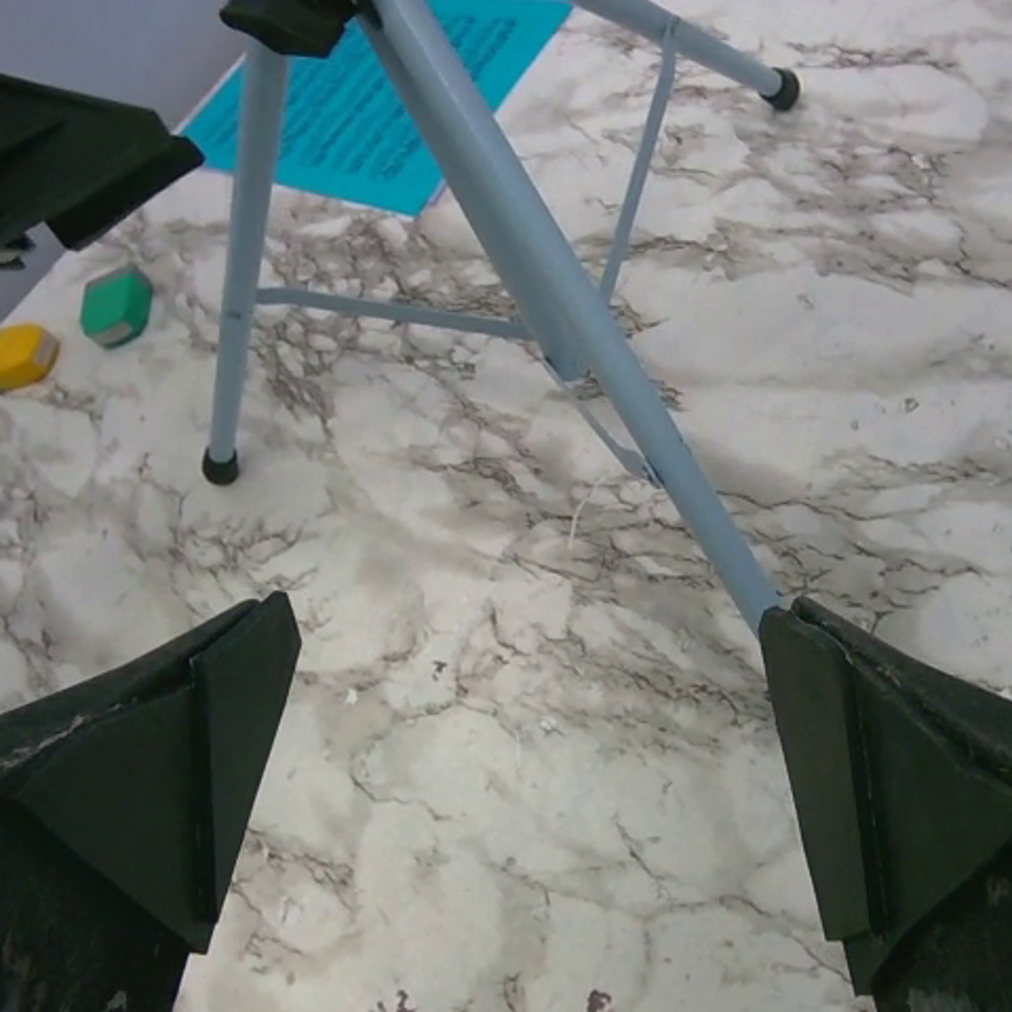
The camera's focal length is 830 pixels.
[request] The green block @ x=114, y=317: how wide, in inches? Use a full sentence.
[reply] For the green block @ x=114, y=317, the width is 2.0 inches.
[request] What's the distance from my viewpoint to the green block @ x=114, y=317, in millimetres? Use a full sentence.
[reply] From the lens, the green block @ x=114, y=317 is about 564 millimetres away.
